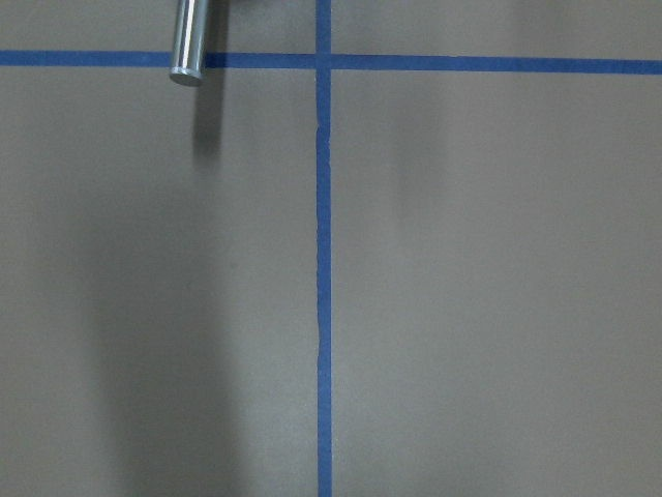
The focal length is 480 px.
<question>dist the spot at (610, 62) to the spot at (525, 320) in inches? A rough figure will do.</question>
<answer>Roughly 8 inches.</answer>
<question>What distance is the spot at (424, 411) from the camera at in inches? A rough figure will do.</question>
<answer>Close to 14 inches.</answer>
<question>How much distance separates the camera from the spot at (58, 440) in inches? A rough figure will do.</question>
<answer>13 inches from the camera.</answer>
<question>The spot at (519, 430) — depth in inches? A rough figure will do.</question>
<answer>About 14 inches from the camera.</answer>
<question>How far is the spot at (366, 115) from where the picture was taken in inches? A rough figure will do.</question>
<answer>The camera is 13 inches from the spot at (366, 115).</answer>
